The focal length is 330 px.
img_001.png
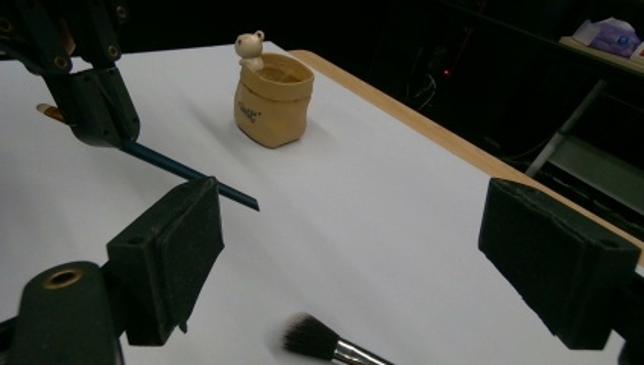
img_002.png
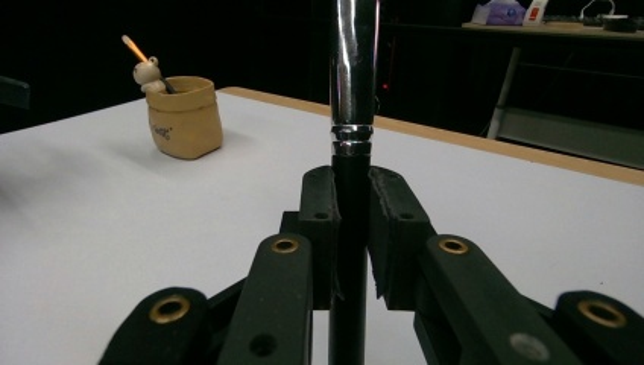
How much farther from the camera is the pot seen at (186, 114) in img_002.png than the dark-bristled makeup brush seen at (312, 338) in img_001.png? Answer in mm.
159 mm
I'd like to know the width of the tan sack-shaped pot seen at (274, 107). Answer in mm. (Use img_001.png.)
Around 80 mm
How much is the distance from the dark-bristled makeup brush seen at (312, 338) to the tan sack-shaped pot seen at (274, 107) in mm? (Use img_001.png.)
Around 218 mm
